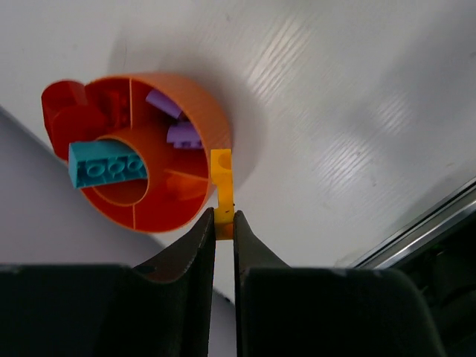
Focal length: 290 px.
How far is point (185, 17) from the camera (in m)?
0.289
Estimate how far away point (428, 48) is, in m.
0.236
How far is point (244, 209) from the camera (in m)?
0.353
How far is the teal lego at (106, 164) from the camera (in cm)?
25.0
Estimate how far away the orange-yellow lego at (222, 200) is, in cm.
13.9
